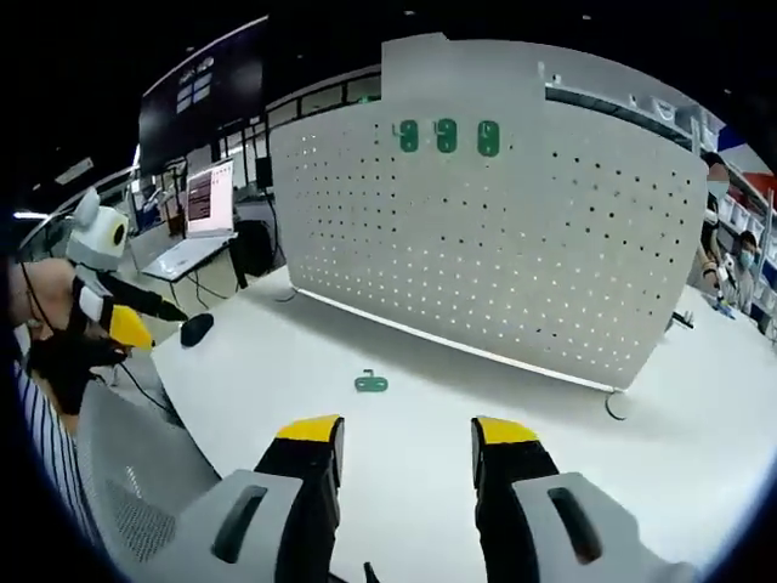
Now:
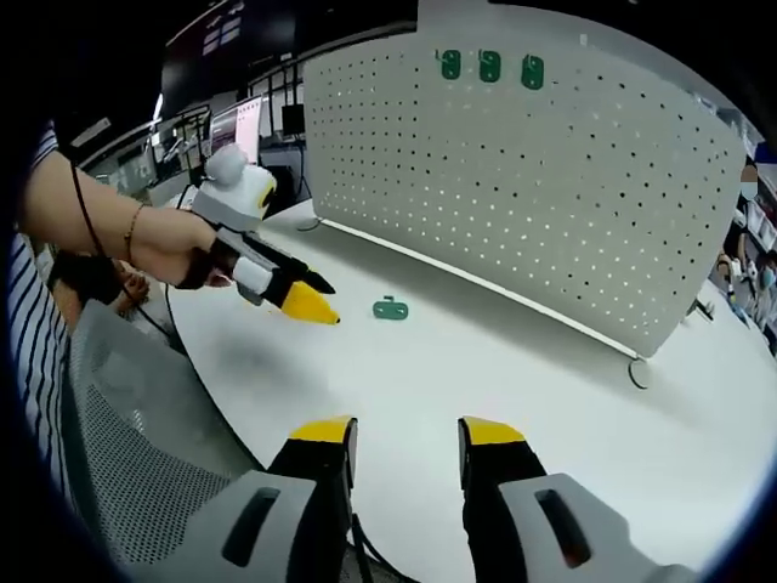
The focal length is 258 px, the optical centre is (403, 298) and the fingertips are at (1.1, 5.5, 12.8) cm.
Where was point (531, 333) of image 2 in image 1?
[504, 388]
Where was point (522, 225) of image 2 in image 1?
[488, 291]
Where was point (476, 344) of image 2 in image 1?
[452, 407]
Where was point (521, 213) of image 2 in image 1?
[487, 280]
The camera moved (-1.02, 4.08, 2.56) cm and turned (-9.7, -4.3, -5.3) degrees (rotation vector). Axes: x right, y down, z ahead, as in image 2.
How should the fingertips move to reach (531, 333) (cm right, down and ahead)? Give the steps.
Same point in image 1: (504, 388)
Lens distortion: too large to triangulate
Depth ≈ 31.5 cm
Right of the camera ≈ 17.1 cm
Down from the camera ≈ 4.7 cm
From the fingertips = (right, down, depth) − fingertips = (17.1, 4.7, 31.5) − (1.1, 5.5, 12.8) = (16.0, -0.8, 18.7) cm
Would the fingertips close on that exact spot? no
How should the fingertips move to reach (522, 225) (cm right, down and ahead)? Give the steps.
Same point in image 1: (488, 291)
Lens distortion: too large to triangulate
Depth ≈ 29.8 cm
Right of the camera ≈ 15.3 cm
Down from the camera ≈ -9.5 cm
From the fingertips = (right, down, depth) − fingertips = (15.3, -9.5, 29.8) − (1.1, 5.5, 12.8) = (14.2, -15.0, 17.0) cm
Would the fingertips close on that exact spot? no
